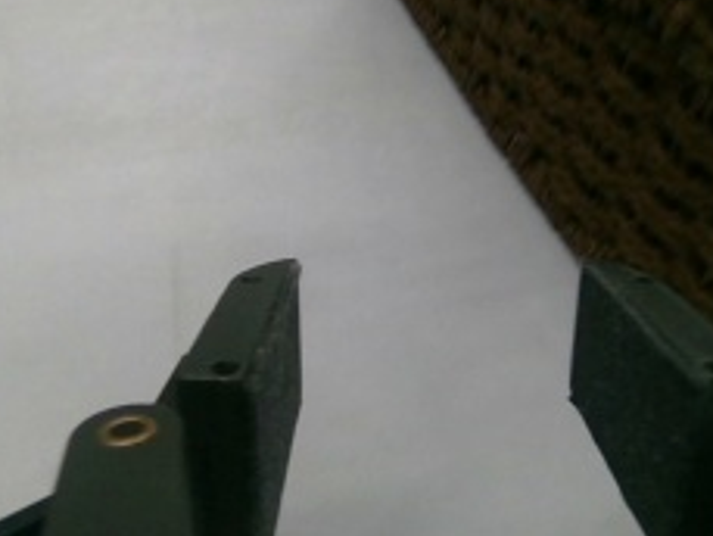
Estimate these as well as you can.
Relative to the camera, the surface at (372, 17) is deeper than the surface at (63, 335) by 0.11 m.
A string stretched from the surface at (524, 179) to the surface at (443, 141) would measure 0.03 m.
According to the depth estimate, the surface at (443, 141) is 0.23 m from the camera.
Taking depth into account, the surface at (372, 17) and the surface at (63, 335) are 0.18 m apart.
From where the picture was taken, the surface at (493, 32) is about 0.22 m away.
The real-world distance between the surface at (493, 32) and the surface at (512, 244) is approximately 0.07 m.
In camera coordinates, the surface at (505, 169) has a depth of 0.22 m.
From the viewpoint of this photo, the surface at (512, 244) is 0.20 m away.
